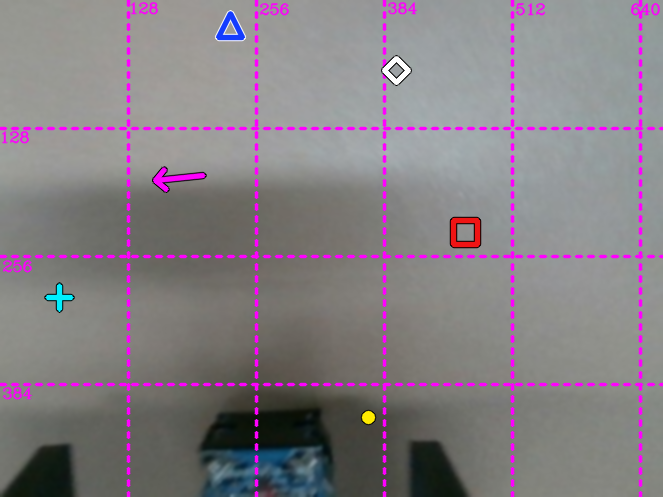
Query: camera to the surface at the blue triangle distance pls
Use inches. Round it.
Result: Approx. 7 in.
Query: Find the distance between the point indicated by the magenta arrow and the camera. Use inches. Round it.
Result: Approx. 7 in.
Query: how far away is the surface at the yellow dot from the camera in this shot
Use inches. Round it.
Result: Approx. 8 in.
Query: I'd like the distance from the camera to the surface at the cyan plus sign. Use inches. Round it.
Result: Approx. 7 in.
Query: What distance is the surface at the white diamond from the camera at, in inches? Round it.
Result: Approx. 7 in.
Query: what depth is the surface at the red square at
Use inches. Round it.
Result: Approx. 7 in.
